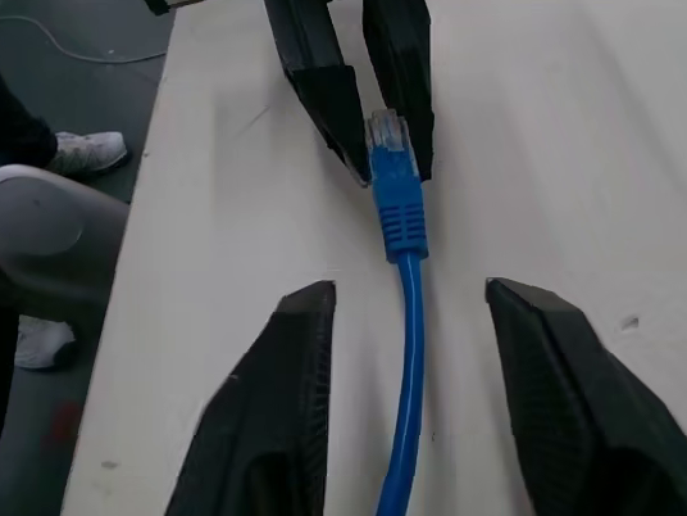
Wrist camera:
<question>what depth is the spot at x=235, y=75 at
(A) 109 mm
(B) 221 mm</question>
<answer>B</answer>
<question>what depth is the spot at x=433, y=437 at
(A) 69 mm
(B) 139 mm</question>
<answer>B</answer>
<question>what depth is the spot at x=522, y=75 at
(A) 211 mm
(B) 406 mm</question>
<answer>A</answer>
<question>what depth is the spot at x=460, y=507 at
(A) 77 mm
(B) 130 mm
(C) 46 mm</question>
<answer>B</answer>
<question>what depth is the spot at x=68, y=136 at
(A) 1726 mm
(B) 1022 mm</question>
<answer>B</answer>
<question>what depth is the spot at x=372, y=343 at
(A) 108 mm
(B) 155 mm
(C) 222 mm</question>
<answer>B</answer>
<question>Estimate, in the real 3D scene, the distance from the spot at x=68, y=136 to the spot at x=522, y=75.
(A) 1039 mm
(B) 602 mm
(C) 202 mm
(D) 349 mm</question>
<answer>A</answer>
